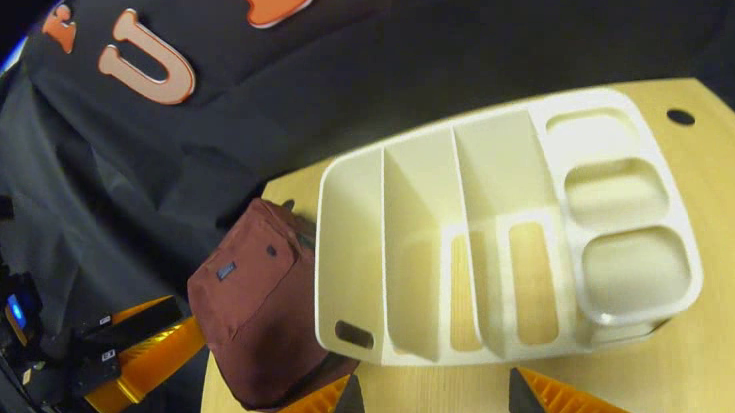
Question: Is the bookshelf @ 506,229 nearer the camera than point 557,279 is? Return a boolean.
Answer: False

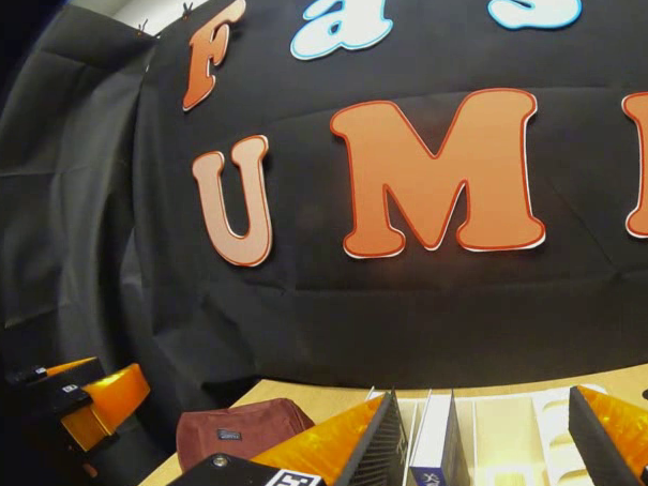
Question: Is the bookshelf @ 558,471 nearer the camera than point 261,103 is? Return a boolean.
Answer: True

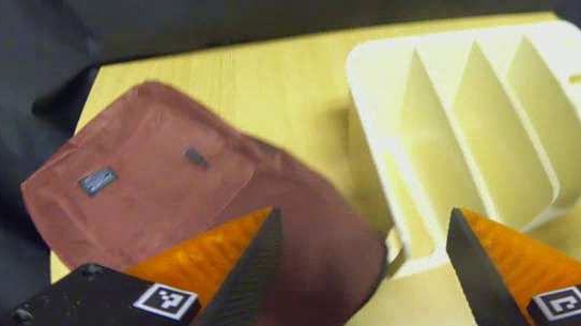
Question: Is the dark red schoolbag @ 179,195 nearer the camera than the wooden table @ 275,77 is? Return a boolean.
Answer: True

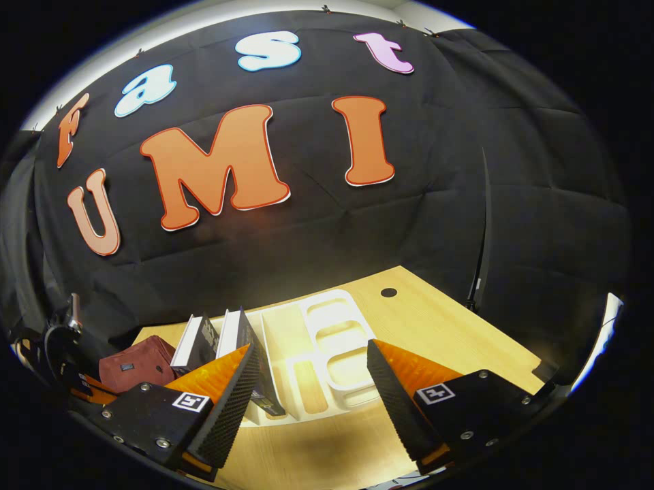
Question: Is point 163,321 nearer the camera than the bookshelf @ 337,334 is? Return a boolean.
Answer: False

